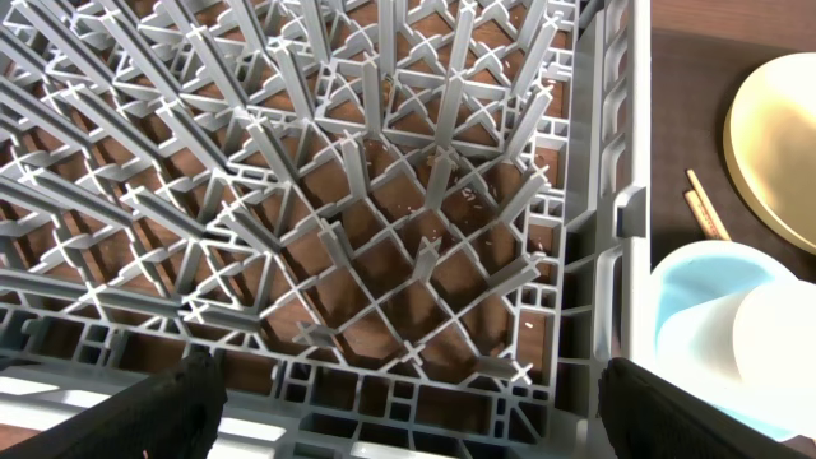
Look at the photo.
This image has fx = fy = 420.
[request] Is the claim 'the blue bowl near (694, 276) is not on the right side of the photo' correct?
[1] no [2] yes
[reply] 1
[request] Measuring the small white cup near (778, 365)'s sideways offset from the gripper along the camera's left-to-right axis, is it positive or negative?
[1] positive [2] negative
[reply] 1
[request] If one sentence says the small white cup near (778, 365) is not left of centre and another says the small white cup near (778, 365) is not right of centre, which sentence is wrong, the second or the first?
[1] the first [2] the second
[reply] 2
